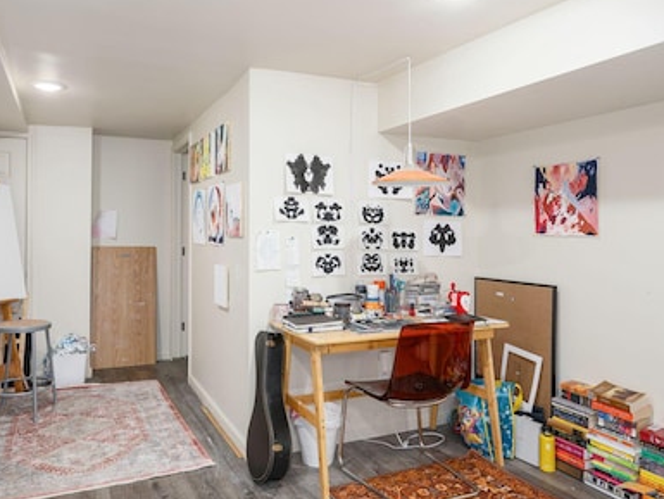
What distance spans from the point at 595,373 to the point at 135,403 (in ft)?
10.6

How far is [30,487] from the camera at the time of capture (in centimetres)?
275

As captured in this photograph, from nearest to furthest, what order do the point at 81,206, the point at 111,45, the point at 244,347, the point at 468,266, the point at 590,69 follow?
1. the point at 590,69
2. the point at 111,45
3. the point at 244,347
4. the point at 468,266
5. the point at 81,206

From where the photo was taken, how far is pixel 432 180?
276 centimetres

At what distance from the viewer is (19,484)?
109 inches

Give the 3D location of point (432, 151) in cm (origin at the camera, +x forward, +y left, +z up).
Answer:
(377, -71, 71)

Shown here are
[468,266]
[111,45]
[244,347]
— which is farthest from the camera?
[468,266]

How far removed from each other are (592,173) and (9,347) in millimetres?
4353

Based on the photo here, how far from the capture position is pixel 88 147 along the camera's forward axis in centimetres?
478

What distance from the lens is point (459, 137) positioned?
3793 millimetres

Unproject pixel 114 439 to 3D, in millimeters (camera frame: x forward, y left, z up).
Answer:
(3396, 1419, -1227)

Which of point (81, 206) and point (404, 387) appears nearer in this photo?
point (404, 387)

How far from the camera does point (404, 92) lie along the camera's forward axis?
328 cm

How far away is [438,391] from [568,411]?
2.62 feet

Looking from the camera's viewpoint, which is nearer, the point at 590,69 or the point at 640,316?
the point at 590,69

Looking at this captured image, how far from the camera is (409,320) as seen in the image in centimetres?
318

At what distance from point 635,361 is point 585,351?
0.96ft

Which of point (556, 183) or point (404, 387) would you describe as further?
point (556, 183)

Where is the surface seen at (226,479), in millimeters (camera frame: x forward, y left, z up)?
(2952, 590, -1264)

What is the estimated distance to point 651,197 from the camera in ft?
9.50

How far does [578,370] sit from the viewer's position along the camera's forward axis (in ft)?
10.8

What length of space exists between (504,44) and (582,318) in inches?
67.0

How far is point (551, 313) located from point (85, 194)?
404 cm
